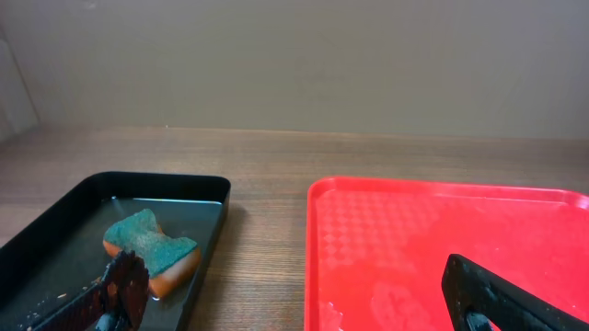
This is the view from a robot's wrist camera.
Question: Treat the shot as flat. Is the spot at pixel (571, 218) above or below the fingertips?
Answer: above

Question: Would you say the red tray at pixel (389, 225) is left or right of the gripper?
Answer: right

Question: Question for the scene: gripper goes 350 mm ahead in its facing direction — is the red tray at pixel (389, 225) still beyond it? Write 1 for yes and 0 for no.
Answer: 0

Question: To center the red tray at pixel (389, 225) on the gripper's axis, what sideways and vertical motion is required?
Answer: 117 mm right; 155 mm down

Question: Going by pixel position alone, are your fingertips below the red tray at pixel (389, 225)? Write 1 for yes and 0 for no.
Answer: 1

